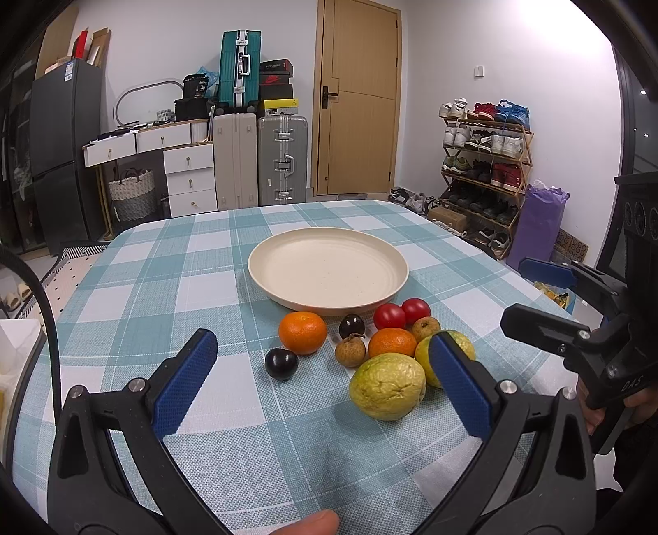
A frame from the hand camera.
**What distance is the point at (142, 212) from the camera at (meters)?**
1.409 m.

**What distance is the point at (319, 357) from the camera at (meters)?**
0.209 m.

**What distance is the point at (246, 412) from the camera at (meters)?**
0.155 m.

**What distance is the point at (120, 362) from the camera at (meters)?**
0.169 m.

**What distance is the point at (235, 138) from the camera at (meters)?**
1.466 m.

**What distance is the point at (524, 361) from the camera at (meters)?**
0.184 m.

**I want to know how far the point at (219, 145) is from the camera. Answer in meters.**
1.449 m.

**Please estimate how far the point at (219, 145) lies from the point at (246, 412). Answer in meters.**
1.664 m.

